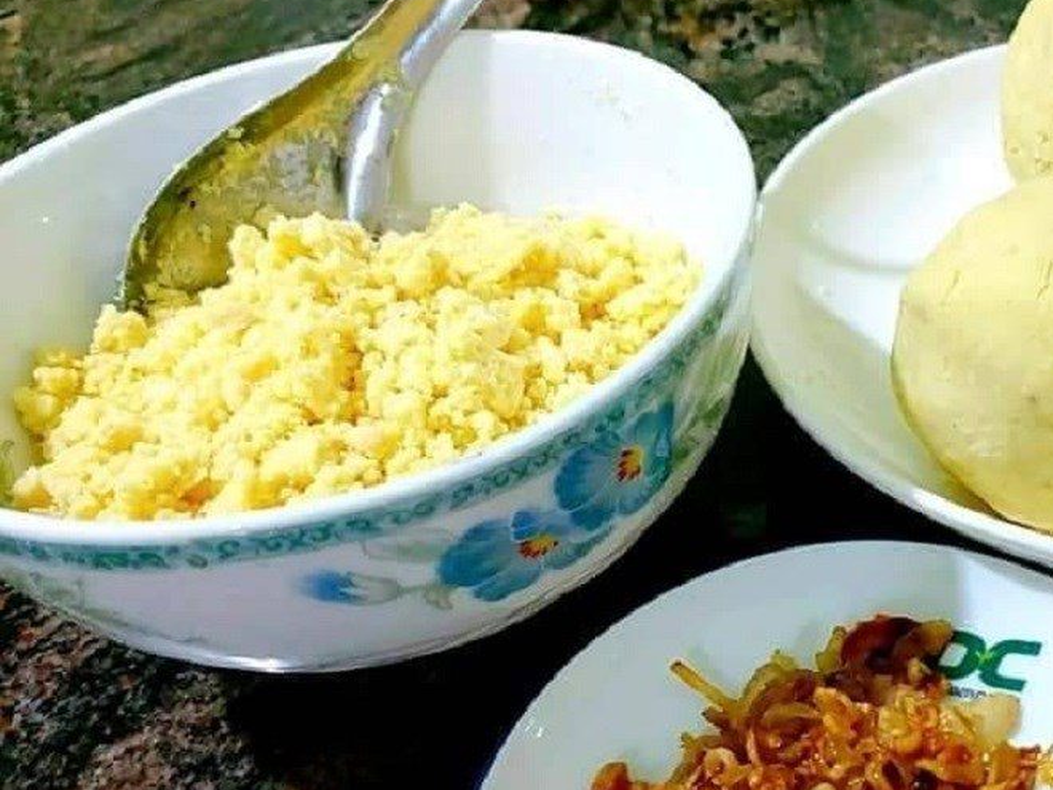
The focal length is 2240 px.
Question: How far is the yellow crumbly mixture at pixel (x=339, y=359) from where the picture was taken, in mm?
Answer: Along the camera's viewing axis, the yellow crumbly mixture at pixel (x=339, y=359) is 376 mm out.

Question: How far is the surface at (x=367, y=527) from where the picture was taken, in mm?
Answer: Along the camera's viewing axis, the surface at (x=367, y=527) is 336 mm out.

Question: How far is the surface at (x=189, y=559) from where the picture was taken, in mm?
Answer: Along the camera's viewing axis, the surface at (x=189, y=559) is 336 mm out.

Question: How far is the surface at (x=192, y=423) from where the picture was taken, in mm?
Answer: Along the camera's viewing axis, the surface at (x=192, y=423) is 374 mm out.

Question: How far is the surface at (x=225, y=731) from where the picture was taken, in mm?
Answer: Along the camera's viewing axis, the surface at (x=225, y=731) is 394 mm out.

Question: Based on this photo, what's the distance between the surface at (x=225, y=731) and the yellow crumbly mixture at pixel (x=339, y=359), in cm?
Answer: A string stretched from the surface at (x=225, y=731) to the yellow crumbly mixture at pixel (x=339, y=359) would measure 7.0 cm.

